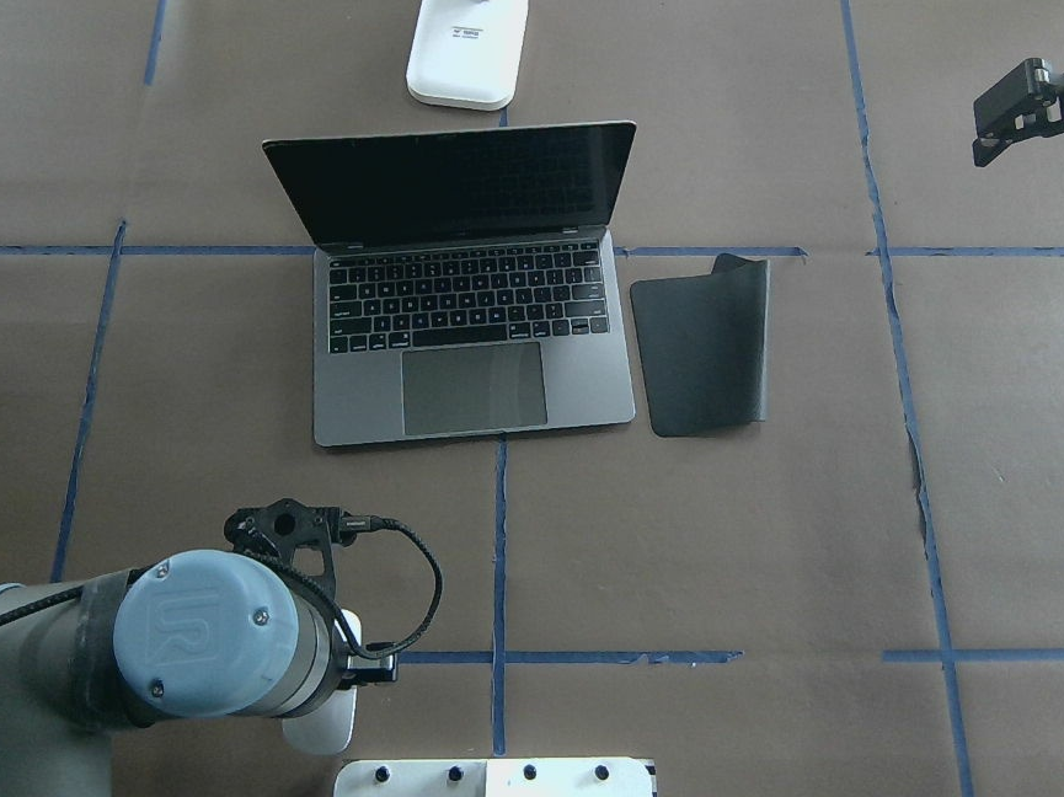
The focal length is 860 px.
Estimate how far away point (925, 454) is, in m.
0.823
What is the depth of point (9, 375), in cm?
84.7
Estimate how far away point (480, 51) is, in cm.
96.3
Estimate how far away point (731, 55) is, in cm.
98.6
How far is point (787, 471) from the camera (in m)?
0.821
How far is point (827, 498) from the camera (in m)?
0.811
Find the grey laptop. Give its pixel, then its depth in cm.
(497, 253), 88.8 cm
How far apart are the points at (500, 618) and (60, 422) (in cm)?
45.9
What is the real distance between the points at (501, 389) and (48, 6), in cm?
71.5
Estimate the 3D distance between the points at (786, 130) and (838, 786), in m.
0.650
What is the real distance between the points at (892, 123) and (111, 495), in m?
0.899
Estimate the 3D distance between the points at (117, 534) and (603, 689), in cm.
46.3
